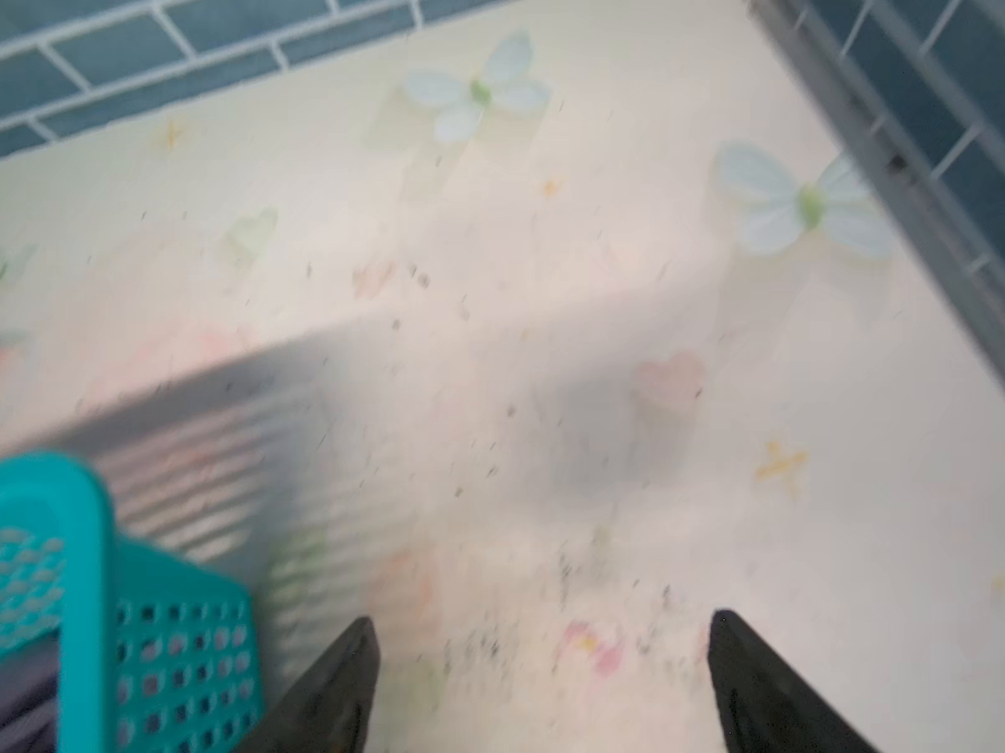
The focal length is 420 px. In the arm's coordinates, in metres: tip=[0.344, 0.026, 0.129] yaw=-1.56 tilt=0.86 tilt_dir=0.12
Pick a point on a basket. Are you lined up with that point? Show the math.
Basket: pixel (103, 584)
Spot straight below the gripper: (566, 600)
Error right in the picture ~ -0.128 m
Error up in the picture ~ 0.006 m
Picture right, in the arm's axes = (cos(yaw), sin(yaw)) = (cos(-1.56), sin(-1.56)) = (0.011, -1.000)
Picture up, in the arm's axes = (-sin(yaw), cos(yaw)) = (1.000, 0.011)
Move = error right * picture right + error up * picture up = -0.128 * (0.011, -1.000) + 0.006 * (1.000, 0.011) = (0.005, 0.128) m
Target = tip + move = (0.344, 0.026) + (0.005, 0.128) = (0.349, 0.154) m
Length of the move = sqrt(0.005**2 + 0.128**2) = 0.128 m
Lined up (within 0.02 m)? 0.128 >= 0.02, so no
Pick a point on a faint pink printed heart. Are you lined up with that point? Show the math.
Faint pink printed heart: pixel (669, 383)
Spot straight below the gripper: (566, 600)
Error right in the picture ~ 0.060 m
Error up in the picture ~ 0.103 m
Picture right, in the arm's axes = (cos(yaw), sin(yaw)) = (cos(-1.56), sin(-1.56)) = (0.011, -1.000)
Picture up, in the arm's axes = (-sin(yaw), cos(yaw)) = (1.000, 0.011)
Move = error right * picture right + error up * picture up = 0.060 * (0.011, -1.000) + 0.103 * (1.000, 0.011) = (0.104, -0.059) m
Target = tip + move = (0.344, 0.026) + (0.104, -0.059) = (0.448, -0.033) m
Length of the move = sqrt(0.104**2 + (-0.059)**2) = 0.120 m
Lined up (within 0.02 m)? 0.120 >= 0.02, so no
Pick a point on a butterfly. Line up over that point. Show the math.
Butterfly: pixel (501, 90)
Spot straight below the gripper: (566, 600)
Error right in the picture ~ -0.043 m
Error up in the picture ~ 0.338 m
Picture right, in the arm's axes = (cos(yaw), sin(yaw)) = (cos(-1.56), sin(-1.56)) = (0.011, -1.000)
Picture up, in the arm's axes = (-sin(yaw), cos(yaw)) = (1.000, 0.011)
Move = error right * picture right + error up * picture up = -0.043 * (0.011, -1.000) + 0.338 * (1.000, 0.011) = (0.338, 0.047) m
Target = tip + move = (0.344, 0.026) + (0.338, 0.047) = (0.682, 0.073) m
Length of the move = sqrt(0.338**2 + 0.047**2) = 0.341 m
Lined up before moving (within 0.02 m)? 0.341 >= 0.02, so no
